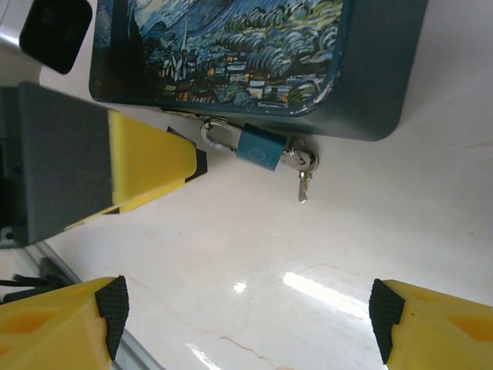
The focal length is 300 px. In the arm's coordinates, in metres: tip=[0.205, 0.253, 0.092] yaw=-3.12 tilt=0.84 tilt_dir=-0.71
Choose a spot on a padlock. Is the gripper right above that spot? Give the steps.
Padlock: pixel (260, 148)
Going straight down, the gripper lands at: (350, 256)
Gap right in the picture ≈ -0.044 m
Gap up in the picture ≈ 0.059 m
Picture right, in the arm's axes = (cos(yaw), sin(yaw)) = (cos(-3.12), sin(-3.12)) = (-1.000, -0.022)
Picture up, in the arm's axes = (-sin(yaw), cos(yaw)) = (0.022, -1.000)
Move = gap right × picture right + gap up × picture up = -0.044 × (-1.000, -0.022) + 0.059 × (0.022, -1.000) = (0.045, -0.058) m
New position = tip + move = (0.205, 0.253) + (0.045, -0.058) = (0.250, 0.195) m
Length of the move = √(0.045² + (-0.058)²) = 0.073 m
Lined up (within 0.02 m)? 0.073 ≥ 0.02, so no
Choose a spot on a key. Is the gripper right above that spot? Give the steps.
Key: pixel (305, 171)
Going straight down, the gripper lands at: (350, 256)
Gap right in the picture ≈ -0.025 m
Gap up in the picture ≈ 0.046 m
Picture right, in the arm's axes = (cos(yaw), sin(yaw)) = (cos(-3.12), sin(-3.12)) = (-1.000, -0.022)
Picture up, in the arm's axes = (-sin(yaw), cos(yaw)) = (0.022, -1.000)
Move = gap right × picture right + gap up × picture up = -0.025 × (-1.000, -0.022) + 0.046 × (0.022, -1.000) = (0.026, -0.045) m
New position = tip + move = (0.205, 0.253) + (0.026, -0.045) = (0.231, 0.208) m
Length of the move = √(0.026² + (-0.045)²) = 0.052 m
Lined up (within 0.02 m)? 0.052 ≥ 0.02, so no
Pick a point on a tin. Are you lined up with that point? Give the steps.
Tin: pixel (254, 46)
Going straight down, the gripper lands at: (350, 256)
Gap right in the picture ≈ -0.002 m
Gap up in the picture ≈ 0.082 m
Picture right, in the arm's axes = (cos(yaw), sin(yaw)) = (cos(-3.12), sin(-3.12)) = (-1.000, -0.022)
Picture up, in the arm's axes = (-sin(yaw), cos(yaw)) = (0.022, -1.000)
Move = gap right × picture right + gap up × picture up = -0.002 × (-1.000, -0.022) + 0.082 × (0.022, -1.000) = (0.004, -0.082) m
New position = tip + move = (0.205, 0.253) + (0.004, -0.082) = (0.209, 0.171) m
Length of the move = √(0.004² + (-0.082)²) = 0.082 m
Lined up (within 0.02 m)? 0.082 ≥ 0.02, so no
